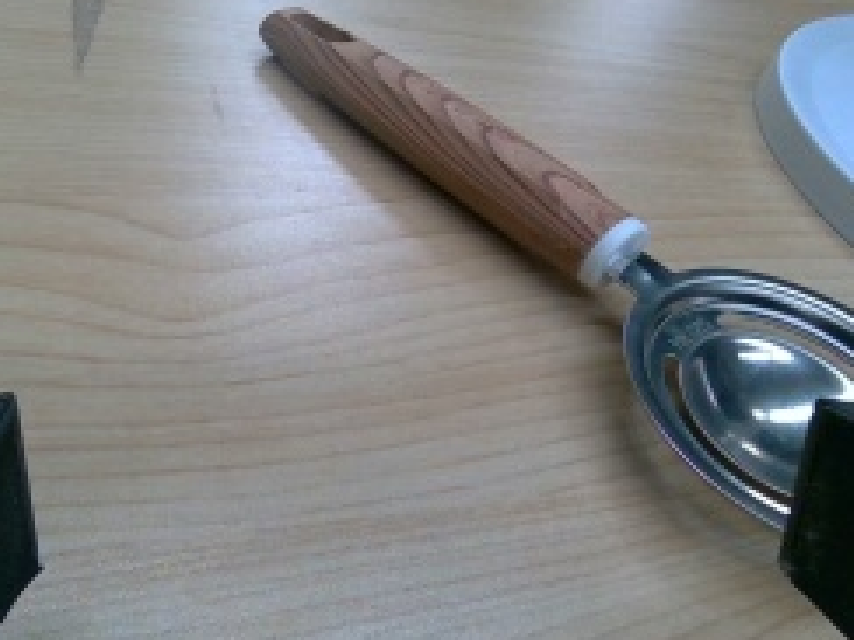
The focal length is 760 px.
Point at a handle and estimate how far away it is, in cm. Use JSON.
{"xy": [537, 201], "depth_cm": 16.8}
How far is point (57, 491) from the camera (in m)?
0.123
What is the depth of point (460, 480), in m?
0.138
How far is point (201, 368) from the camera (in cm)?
14.3
